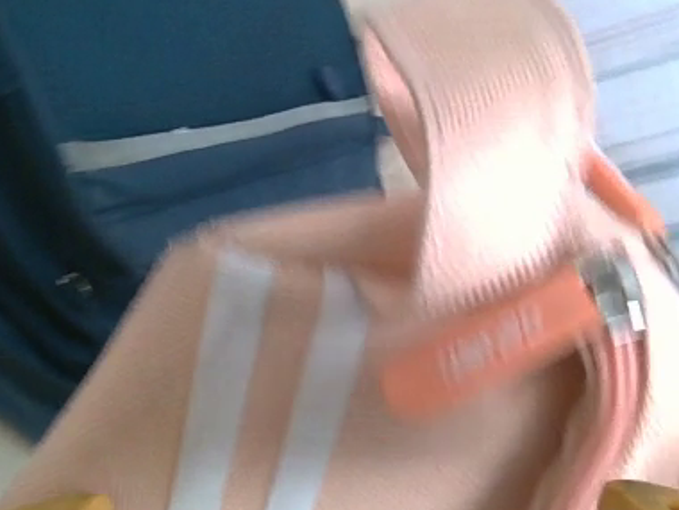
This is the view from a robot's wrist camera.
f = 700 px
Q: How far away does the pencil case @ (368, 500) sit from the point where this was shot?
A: 0.104m
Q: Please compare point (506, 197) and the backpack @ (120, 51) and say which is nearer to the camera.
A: point (506, 197)
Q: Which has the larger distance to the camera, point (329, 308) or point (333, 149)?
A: point (333, 149)
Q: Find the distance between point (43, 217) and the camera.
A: 0.217m
